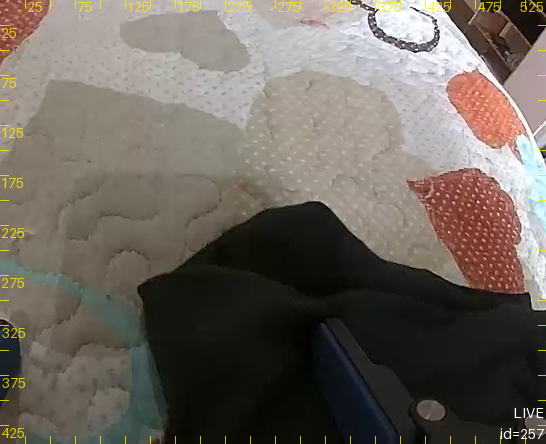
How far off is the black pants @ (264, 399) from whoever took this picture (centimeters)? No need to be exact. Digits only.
11
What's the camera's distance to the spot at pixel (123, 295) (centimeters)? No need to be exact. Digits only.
12
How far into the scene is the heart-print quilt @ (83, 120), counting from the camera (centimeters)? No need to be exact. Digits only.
15
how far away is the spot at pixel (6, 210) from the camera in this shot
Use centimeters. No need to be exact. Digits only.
12
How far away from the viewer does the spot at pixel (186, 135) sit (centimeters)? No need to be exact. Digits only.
17
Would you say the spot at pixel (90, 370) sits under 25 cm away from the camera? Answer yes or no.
Yes
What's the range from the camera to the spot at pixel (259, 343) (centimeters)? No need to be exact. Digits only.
12
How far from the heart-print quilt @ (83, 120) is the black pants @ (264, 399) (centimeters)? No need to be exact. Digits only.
12
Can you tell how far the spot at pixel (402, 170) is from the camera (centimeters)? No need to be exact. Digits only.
20
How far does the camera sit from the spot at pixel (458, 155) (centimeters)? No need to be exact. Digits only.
23
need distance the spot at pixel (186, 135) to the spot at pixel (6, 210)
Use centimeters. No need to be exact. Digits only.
8
